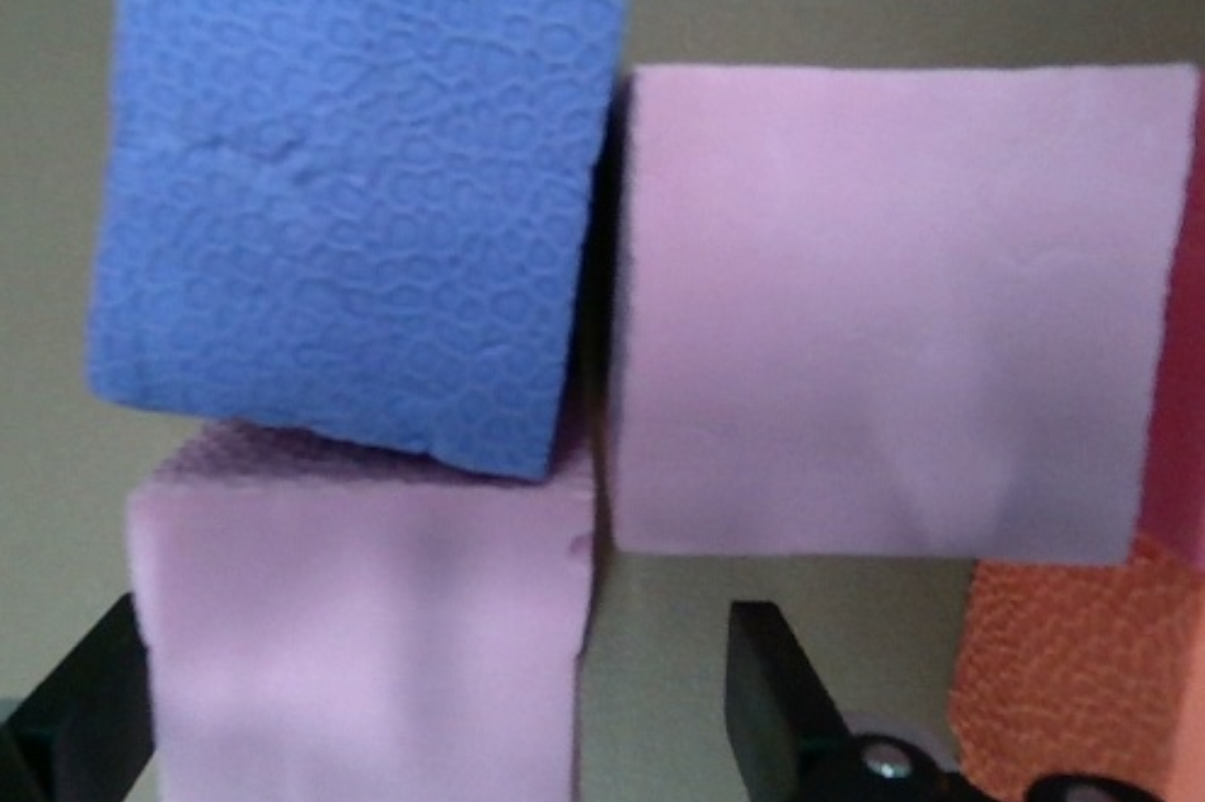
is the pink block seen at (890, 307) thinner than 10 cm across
yes
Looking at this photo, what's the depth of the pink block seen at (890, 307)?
approximately 10.8 cm
